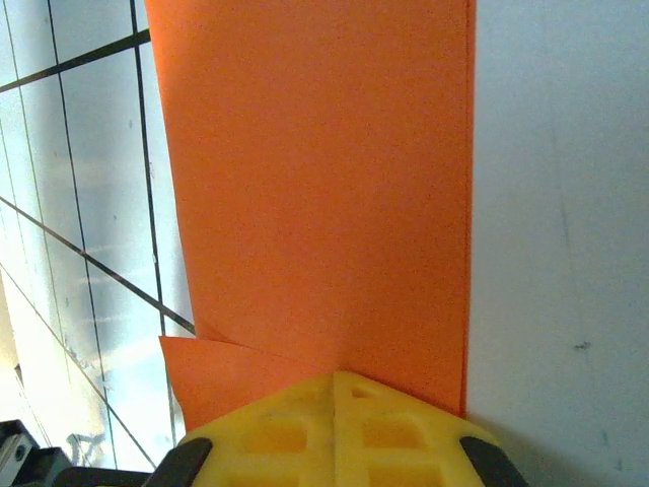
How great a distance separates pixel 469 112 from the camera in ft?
0.20

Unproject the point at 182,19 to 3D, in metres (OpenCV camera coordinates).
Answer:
(-0.041, -0.065, 0.113)

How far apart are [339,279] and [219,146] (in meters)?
0.05

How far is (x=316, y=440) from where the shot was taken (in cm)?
6.3

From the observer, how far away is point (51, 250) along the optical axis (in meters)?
0.29

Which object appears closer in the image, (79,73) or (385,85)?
(385,85)

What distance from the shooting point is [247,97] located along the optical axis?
99mm

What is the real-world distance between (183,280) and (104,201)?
77 millimetres

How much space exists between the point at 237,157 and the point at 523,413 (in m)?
0.09

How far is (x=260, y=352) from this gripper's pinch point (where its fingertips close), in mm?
30

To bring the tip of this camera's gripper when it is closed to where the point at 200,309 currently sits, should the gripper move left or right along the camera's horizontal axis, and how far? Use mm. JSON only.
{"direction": "left", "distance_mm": 44}

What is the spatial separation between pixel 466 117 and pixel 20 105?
1.072 ft

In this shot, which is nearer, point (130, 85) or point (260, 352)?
point (260, 352)

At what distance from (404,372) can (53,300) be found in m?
0.34

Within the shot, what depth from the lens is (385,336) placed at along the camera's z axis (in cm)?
8.2

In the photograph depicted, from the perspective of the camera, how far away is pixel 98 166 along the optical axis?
0.614 feet

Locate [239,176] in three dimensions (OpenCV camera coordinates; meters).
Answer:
(-0.023, -0.019, 0.108)

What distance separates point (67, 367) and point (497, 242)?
37.3 cm

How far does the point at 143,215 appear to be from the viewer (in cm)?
16.0

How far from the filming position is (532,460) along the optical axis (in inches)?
2.56

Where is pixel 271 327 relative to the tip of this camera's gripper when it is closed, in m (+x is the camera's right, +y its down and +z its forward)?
(-0.016, -0.013, 0.016)

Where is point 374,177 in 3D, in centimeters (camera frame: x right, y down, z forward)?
(1.0, -1.4, 7.7)

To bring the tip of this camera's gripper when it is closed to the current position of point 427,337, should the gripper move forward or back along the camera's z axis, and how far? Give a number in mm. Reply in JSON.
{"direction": "back", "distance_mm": 18}

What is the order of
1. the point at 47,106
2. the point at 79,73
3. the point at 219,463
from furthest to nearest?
the point at 47,106 > the point at 79,73 > the point at 219,463

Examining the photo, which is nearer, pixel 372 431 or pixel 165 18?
pixel 372 431

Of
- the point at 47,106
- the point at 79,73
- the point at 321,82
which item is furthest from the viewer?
the point at 47,106

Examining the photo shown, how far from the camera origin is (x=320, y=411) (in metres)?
0.07
